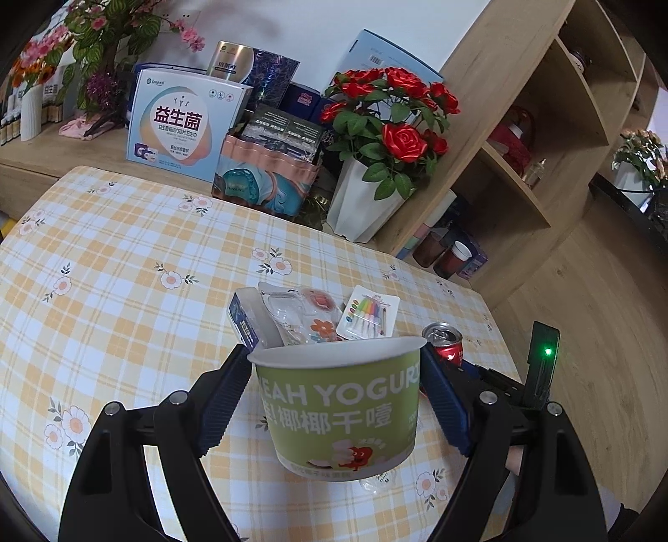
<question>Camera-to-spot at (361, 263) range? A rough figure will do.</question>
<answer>About 53 cm</answer>
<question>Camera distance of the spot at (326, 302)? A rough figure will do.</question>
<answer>About 36 cm</answer>
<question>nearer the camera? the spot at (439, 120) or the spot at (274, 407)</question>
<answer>The spot at (274, 407)</answer>
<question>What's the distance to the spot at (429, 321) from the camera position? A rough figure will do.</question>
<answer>About 51 cm</answer>
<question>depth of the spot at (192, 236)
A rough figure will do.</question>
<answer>About 36 cm</answer>
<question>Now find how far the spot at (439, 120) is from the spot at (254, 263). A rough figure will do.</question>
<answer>About 43 cm</answer>
